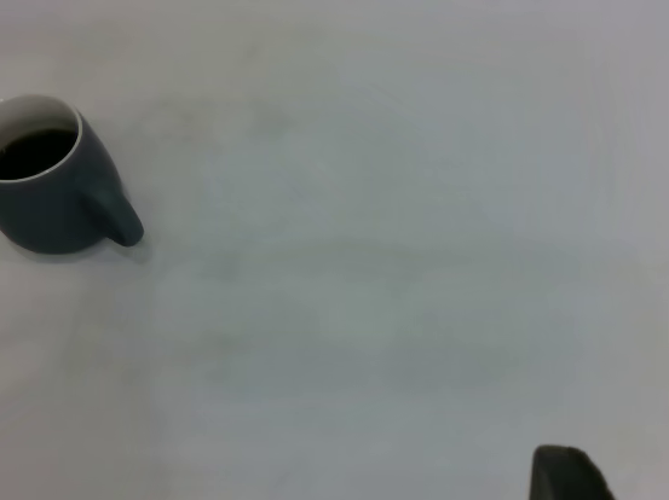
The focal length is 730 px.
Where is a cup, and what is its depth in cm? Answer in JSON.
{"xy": [42, 181], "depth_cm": 48.7}
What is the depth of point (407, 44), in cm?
67.0
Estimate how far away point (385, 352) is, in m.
0.52
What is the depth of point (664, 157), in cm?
61.2
